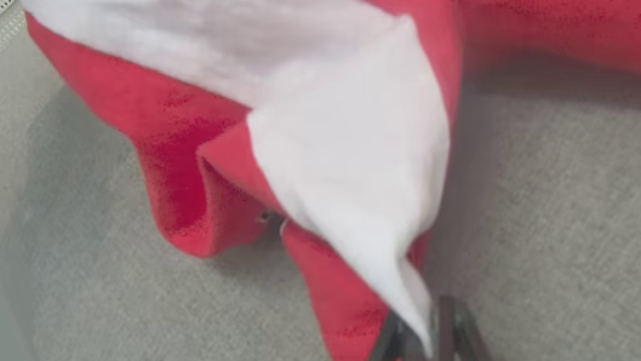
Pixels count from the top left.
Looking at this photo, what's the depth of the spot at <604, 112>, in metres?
0.135 m or so.
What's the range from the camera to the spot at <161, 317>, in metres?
0.199 m, roughly.
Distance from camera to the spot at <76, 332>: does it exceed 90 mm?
yes
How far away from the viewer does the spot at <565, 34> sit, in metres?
Its depth is about 0.124 m.
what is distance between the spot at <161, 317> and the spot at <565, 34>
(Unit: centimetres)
~14.8 cm
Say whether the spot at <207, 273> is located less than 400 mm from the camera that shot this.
yes
